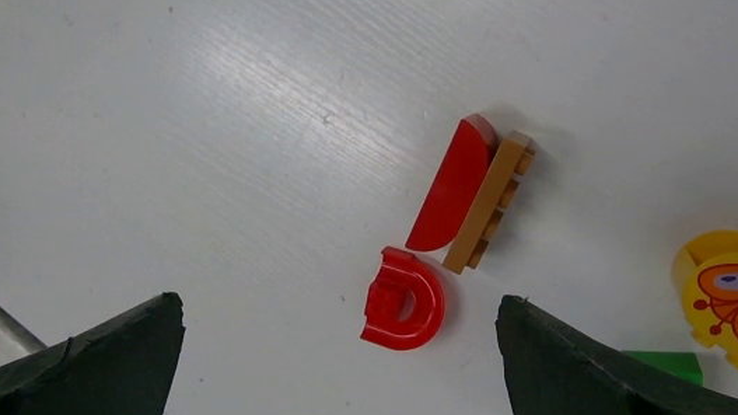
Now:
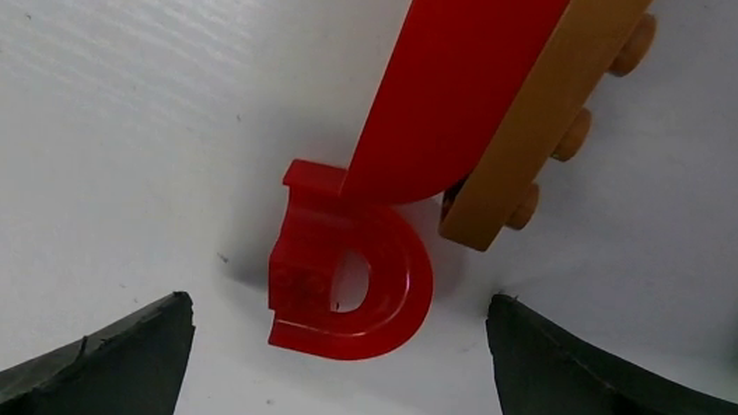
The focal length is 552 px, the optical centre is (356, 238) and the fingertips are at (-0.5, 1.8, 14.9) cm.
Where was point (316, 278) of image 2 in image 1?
[389, 301]
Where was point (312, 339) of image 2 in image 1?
[383, 338]
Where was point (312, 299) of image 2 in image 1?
[386, 313]
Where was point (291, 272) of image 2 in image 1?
[379, 294]
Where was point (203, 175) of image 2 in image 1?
[343, 251]
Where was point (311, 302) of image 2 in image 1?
[385, 315]
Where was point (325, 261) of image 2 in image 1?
[395, 290]
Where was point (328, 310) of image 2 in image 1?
[393, 319]
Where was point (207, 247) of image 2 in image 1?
[335, 292]
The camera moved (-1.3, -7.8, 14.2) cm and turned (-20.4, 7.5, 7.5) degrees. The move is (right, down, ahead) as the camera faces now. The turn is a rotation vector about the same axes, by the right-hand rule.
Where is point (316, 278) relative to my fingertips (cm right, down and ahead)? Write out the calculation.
In image 1: (389, 301)
Lens distortion: small
With the camera's turn undone = (389, 301) rotated by (20.4, -7.5, -7.5) degrees = (311, 102)
Disparity in y = 102 - 278 = -176 px
Pixels from centre = 102 - 238 = -136 px
Depth = (focal length * move down - pixels from centre * move ahead) / disparity = (552 * (-7.8) - (-136) * 14.2) / (-176) = (-4305.6 - (-1931.2)) / (-176) = -2374.4 / (-176) = 13.5 cm
Right of the camera = (x - centre x) * depth / focal length = (316 - 356) * 13.5 / 552 = -1.0 cm
Down from the camera = (y - centre y) * depth / focal length = (278 - 238) * 13.5 / 552 = 1.0 cm
From the fingertips = (right, down, depth) - fingertips = (-1.0, 1.0, 13.5) - (-0.5, 1.8, 14.9) = (-0.5, -0.8, -1.4) cm
If I closed now, would that point be between the fingertips? maybe
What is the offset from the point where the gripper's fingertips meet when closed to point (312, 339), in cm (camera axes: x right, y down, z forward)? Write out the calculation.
In image 1: (383, 338)
Lens distortion: small
With the camera's turn undone = (383, 338) rotated by (20.4, -7.5, -7.5) degrees = (310, 140)
Disparity in y = 140 - 339 = -199 px
Pixels from centre = 140 - 238 = -98 px
Depth = (focal length * move down - pixels from centre * move ahead) / disparity = (552 * (-7.8) - (-98) * 14.2) / (-199) = (-4305.6 - (-1391.6)) / (-199) = -2914 / (-199) = 14.6 cm
Right of the camera = (x - centre x) * depth / focal length = (312 - 356) * 14.6 / 552 = -1.2 cm
Down from the camera = (y - centre y) * depth / focal length = (339 - 238) * 14.6 / 552 = 2.7 cm
From the fingertips = (right, down, depth) - fingertips = (-1.2, 2.7, 14.6) - (-0.5, 1.8, 14.9) = (-0.7, 0.9, -0.3) cm
If I closed now, would that point be between the fingertips? yes
